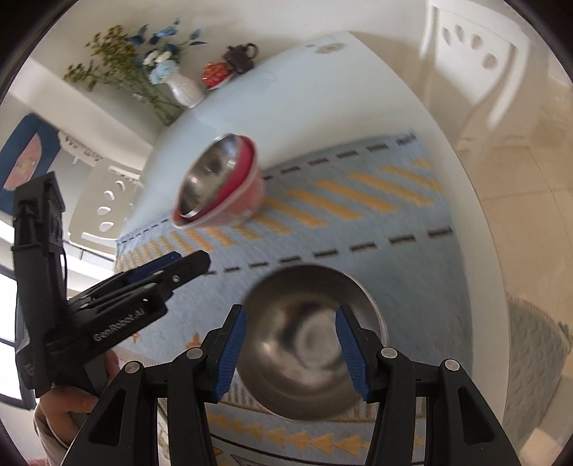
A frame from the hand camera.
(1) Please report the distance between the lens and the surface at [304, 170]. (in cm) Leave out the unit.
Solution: 27.0
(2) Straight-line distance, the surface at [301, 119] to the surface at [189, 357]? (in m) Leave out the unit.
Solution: 0.360
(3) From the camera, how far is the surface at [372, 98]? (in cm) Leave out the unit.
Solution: 26.6
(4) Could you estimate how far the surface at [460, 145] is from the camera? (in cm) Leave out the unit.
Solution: 37.8
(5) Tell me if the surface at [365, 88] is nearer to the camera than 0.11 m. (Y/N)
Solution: N
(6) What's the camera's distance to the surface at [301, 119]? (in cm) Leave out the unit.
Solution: 31.3
